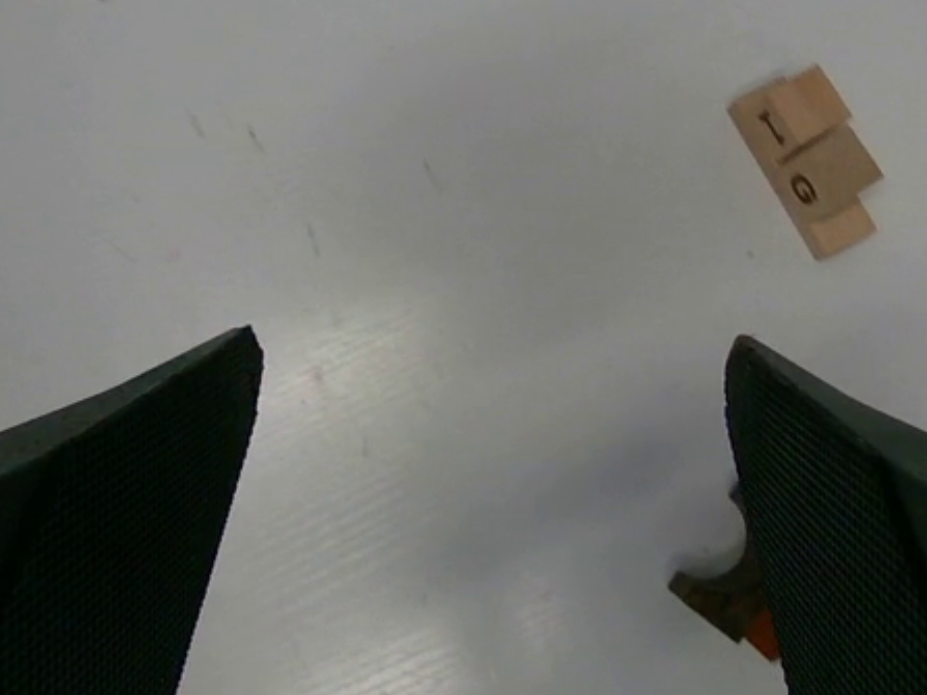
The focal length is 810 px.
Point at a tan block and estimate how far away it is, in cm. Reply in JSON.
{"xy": [820, 181], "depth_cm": 36.5}
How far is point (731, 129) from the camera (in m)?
0.413
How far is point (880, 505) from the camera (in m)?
0.083
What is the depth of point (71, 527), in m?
0.089
